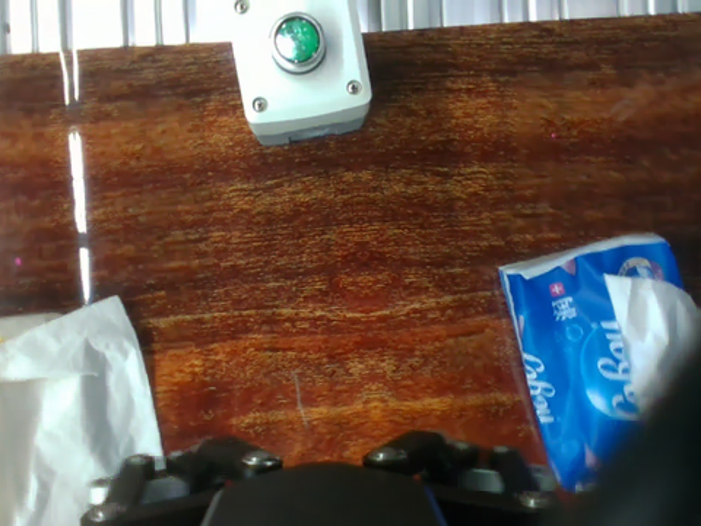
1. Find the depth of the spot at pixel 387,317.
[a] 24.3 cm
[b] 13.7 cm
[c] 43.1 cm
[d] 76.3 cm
c
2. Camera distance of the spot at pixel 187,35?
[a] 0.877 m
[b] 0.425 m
b
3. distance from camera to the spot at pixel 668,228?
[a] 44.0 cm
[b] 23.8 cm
a
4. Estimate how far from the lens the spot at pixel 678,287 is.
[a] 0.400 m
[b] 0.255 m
a
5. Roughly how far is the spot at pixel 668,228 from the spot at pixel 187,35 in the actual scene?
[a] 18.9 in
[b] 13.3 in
b
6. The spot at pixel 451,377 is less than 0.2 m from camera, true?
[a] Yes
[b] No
b
